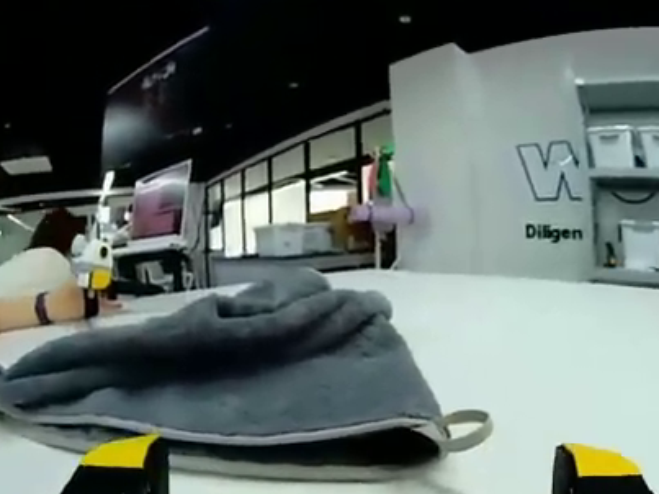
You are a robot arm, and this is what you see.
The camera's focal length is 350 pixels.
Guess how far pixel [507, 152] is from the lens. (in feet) ~6 ft
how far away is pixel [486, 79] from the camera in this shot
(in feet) ~7 ft
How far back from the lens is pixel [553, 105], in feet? ~5 ft
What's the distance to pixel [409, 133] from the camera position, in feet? ~8 ft
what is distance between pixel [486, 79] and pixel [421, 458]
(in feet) ~8 ft
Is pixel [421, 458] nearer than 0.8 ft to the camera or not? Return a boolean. true
